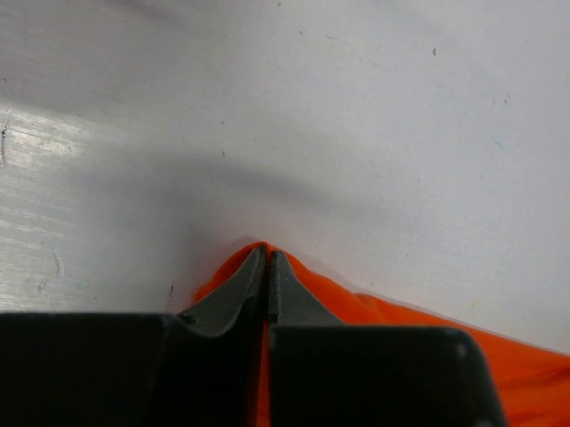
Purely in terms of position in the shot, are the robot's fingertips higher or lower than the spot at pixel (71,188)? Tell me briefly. The robot's fingertips are lower in the shot.
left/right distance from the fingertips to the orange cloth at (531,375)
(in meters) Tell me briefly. Measured left/right from the fingertips, the orange cloth at (531,375) sits 0.217 meters to the right.
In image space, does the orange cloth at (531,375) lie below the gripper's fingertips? Yes.
